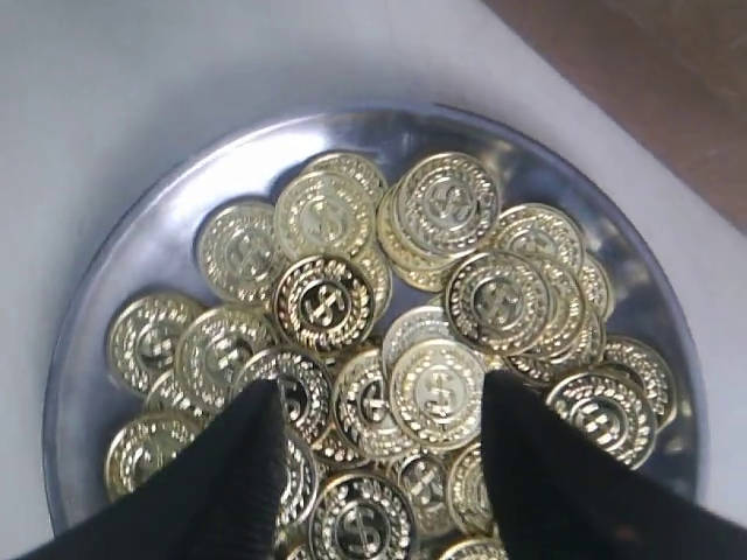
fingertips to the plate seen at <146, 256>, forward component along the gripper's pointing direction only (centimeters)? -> Around 8.1 centimeters.
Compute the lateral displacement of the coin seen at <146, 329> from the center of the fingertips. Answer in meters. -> 0.075 meters to the left.
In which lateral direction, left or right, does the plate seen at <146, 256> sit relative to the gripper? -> Left.
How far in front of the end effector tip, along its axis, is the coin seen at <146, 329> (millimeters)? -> Around 71 millimeters.
